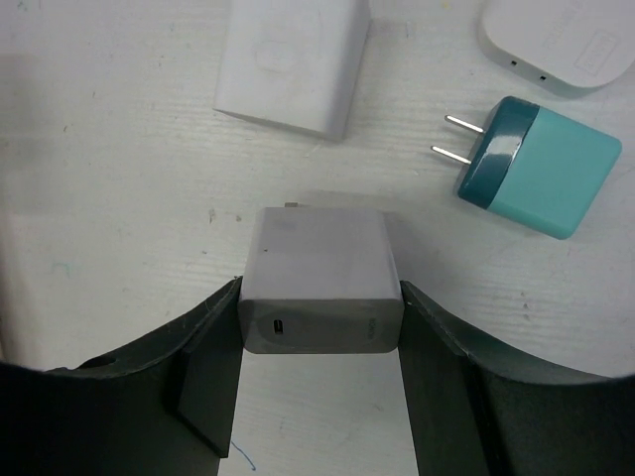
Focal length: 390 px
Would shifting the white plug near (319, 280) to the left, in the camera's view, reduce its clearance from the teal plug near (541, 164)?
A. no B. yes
A. no

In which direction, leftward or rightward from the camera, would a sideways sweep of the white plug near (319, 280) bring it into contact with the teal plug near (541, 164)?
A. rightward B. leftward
A. rightward

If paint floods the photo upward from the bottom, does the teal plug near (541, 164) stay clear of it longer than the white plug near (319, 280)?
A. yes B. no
A. yes

